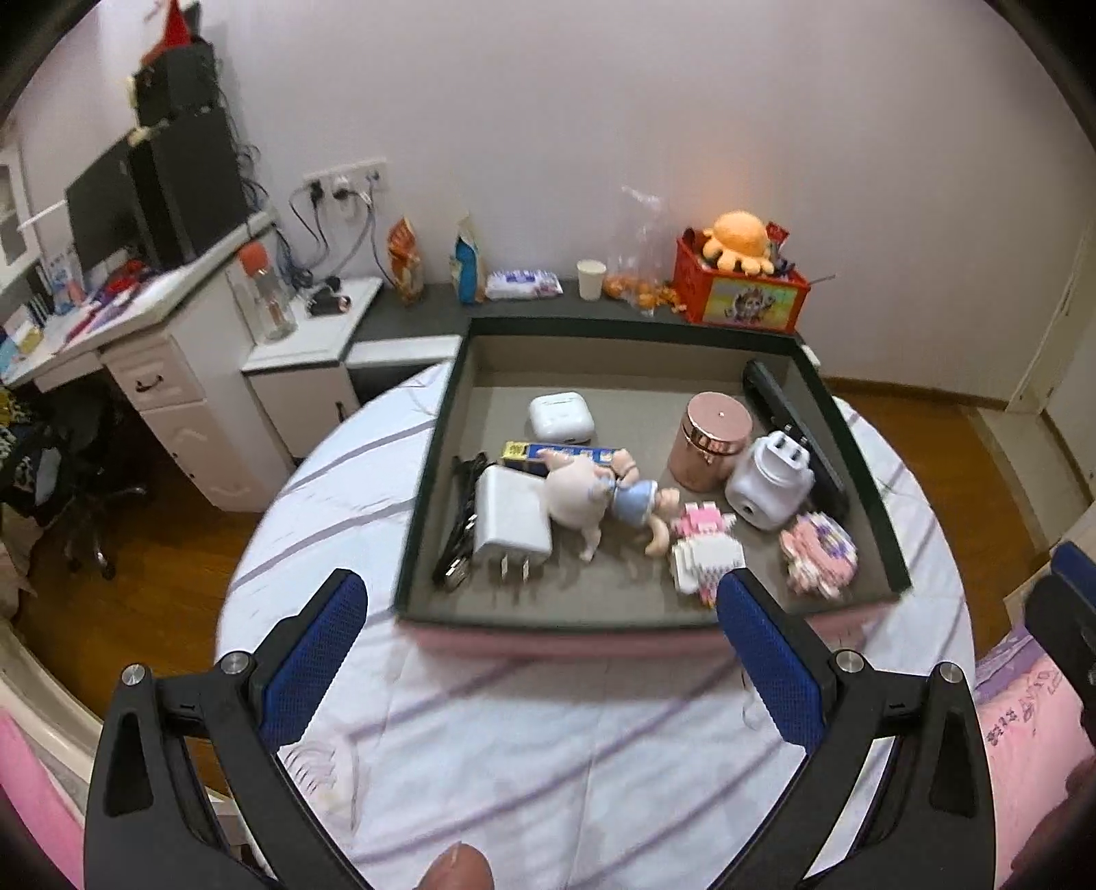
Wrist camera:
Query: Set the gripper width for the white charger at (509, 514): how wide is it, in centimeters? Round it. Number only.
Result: 4
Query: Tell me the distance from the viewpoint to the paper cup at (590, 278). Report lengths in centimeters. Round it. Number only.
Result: 102
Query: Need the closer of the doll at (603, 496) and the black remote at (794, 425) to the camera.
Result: doll
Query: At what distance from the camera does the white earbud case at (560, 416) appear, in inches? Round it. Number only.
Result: 12
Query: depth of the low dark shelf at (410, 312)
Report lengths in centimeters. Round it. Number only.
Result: 103
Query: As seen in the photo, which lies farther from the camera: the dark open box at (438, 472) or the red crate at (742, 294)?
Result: red crate
